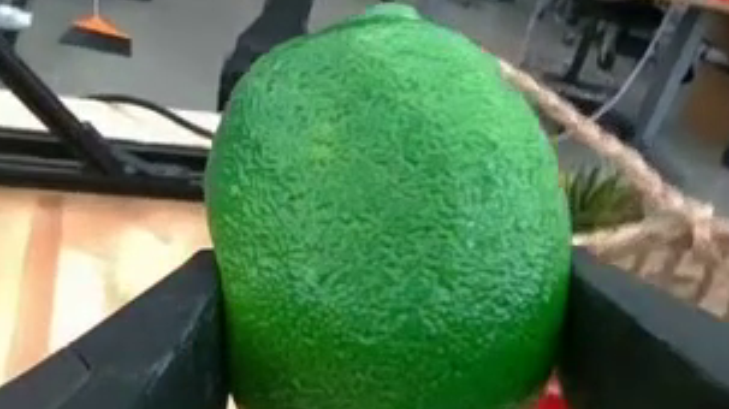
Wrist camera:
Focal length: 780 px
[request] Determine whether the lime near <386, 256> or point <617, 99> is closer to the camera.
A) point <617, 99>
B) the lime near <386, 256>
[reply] B
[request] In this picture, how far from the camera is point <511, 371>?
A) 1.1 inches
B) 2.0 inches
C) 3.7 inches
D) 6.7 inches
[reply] C
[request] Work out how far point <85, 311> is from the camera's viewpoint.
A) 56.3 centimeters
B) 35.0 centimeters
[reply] A
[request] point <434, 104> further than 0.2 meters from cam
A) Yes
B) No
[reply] B
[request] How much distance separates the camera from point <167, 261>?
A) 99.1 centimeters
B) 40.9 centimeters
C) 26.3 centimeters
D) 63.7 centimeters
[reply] D
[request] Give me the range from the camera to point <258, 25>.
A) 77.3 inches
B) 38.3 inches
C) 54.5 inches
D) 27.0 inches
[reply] D
